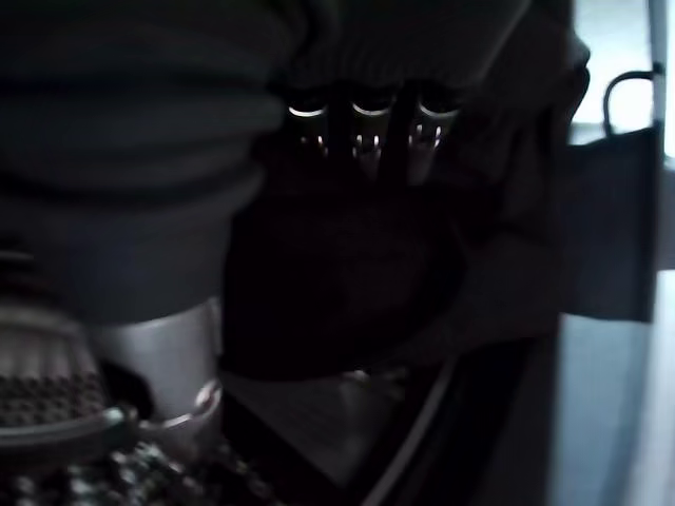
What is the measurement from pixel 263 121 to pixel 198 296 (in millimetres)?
39

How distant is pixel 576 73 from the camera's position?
5.08 inches

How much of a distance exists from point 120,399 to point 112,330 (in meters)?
0.020

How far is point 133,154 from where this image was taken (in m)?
0.050

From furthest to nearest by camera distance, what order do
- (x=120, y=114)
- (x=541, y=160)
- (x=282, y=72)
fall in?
(x=541, y=160), (x=282, y=72), (x=120, y=114)

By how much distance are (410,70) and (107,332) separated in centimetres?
8.4

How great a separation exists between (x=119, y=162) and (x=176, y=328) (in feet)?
0.122

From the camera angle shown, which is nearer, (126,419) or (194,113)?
(194,113)

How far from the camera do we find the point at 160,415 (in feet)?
0.263

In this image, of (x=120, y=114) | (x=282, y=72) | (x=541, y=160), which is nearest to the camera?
(x=120, y=114)

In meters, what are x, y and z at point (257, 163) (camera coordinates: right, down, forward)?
(-0.013, -0.022, 0.069)

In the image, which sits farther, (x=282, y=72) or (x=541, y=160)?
(x=541, y=160)

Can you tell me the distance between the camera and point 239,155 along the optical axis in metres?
0.062

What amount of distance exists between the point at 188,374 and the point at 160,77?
62 millimetres

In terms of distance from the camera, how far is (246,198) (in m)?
0.067

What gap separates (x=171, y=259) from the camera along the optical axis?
64 mm

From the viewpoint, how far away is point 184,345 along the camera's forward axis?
7.5cm

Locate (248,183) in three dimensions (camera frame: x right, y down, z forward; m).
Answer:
(-0.014, -0.017, 0.066)

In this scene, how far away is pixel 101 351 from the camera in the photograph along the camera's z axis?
0.237 feet

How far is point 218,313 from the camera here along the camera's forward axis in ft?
0.266

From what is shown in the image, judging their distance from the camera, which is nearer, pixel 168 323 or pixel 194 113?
pixel 194 113

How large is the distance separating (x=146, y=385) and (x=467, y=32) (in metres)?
0.099

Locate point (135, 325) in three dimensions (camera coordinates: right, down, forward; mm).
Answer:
(-39, 12, 69)
